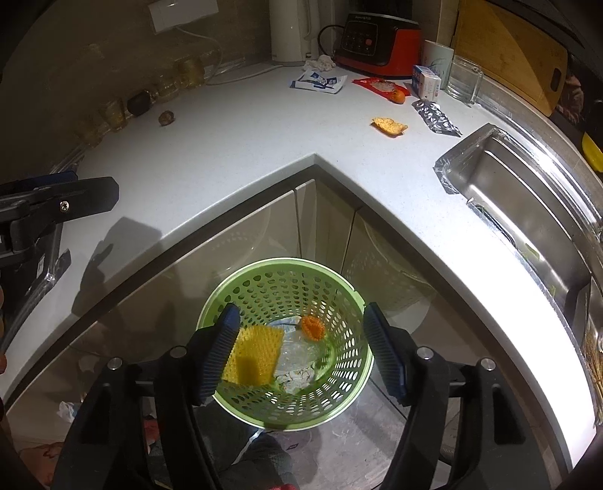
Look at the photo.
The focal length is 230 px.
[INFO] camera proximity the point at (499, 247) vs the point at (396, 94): The point at (499, 247)
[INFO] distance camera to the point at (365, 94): 390 millimetres
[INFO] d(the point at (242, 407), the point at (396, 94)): 605 millimetres
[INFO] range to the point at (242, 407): 277 millimetres
